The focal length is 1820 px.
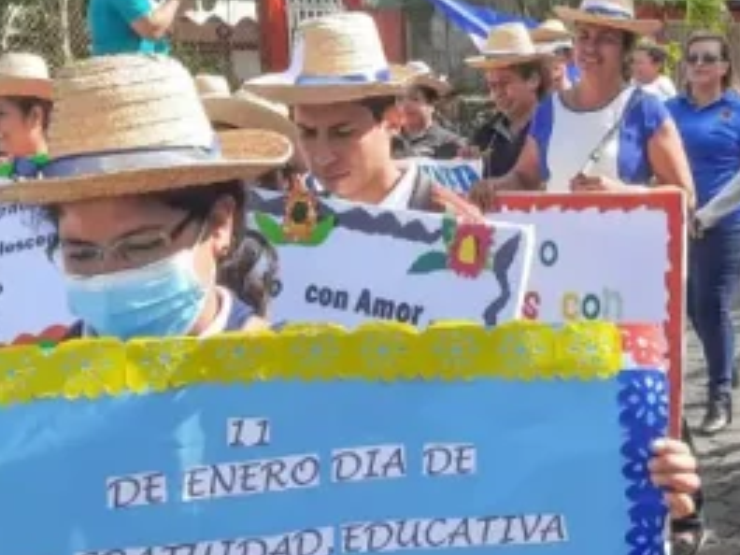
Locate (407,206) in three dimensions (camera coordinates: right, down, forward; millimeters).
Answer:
(90, -166, 4270)

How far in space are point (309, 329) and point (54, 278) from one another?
9.12 feet

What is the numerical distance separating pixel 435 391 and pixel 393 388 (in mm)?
60

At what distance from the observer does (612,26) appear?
22.0 ft

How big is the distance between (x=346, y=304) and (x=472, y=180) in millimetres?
2618

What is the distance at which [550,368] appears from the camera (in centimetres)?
256

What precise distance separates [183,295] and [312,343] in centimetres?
34

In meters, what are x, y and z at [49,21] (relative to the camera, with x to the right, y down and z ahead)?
(-2.43, -1.95, 14.35)

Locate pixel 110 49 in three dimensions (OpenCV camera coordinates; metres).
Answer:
(-1.25, -1.11, 9.13)

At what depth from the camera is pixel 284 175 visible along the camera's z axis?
5.38m

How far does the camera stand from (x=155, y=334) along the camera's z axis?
275cm

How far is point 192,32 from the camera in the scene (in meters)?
15.7

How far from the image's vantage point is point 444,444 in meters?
2.54

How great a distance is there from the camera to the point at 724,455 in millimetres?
7915

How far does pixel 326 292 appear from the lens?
4069mm

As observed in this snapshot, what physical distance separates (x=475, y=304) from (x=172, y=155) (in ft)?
3.90

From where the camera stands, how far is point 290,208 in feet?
13.8
